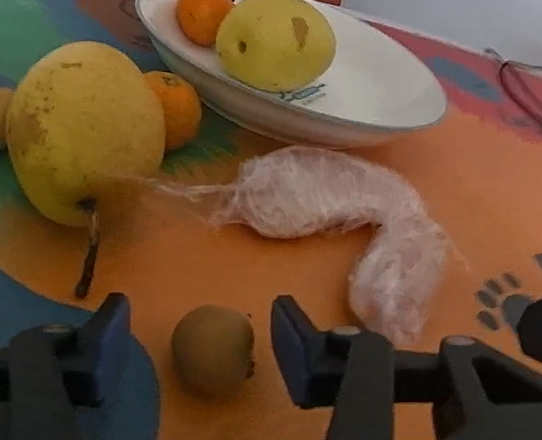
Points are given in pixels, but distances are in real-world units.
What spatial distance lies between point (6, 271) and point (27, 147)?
0.04 m

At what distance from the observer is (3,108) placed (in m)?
0.20

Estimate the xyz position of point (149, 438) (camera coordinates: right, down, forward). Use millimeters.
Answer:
(-33, 64, 140)

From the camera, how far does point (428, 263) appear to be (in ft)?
0.72

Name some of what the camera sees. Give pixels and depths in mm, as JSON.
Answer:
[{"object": "small brown kiwi", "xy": [213, 348], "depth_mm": 146}, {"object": "colourful table mat", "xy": [492, 192], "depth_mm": 332}, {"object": "white bowl", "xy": [385, 93], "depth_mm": 348}, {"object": "big yellow pear", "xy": [82, 129], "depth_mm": 159}]

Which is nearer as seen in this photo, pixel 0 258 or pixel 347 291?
pixel 0 258

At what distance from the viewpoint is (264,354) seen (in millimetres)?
177

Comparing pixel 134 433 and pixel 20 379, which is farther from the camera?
pixel 134 433

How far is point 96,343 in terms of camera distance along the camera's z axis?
0.10 metres

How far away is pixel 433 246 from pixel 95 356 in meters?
0.17

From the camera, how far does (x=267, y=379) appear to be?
6.67 inches

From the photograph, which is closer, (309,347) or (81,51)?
(309,347)

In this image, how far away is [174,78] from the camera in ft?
0.76

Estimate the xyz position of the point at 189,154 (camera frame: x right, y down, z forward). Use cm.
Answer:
(-3.9, -3.2, 25.1)

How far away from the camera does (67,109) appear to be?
0.522 ft

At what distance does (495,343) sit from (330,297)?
3.31 inches

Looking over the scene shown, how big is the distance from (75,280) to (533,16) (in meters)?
1.19

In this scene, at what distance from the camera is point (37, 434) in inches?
2.51
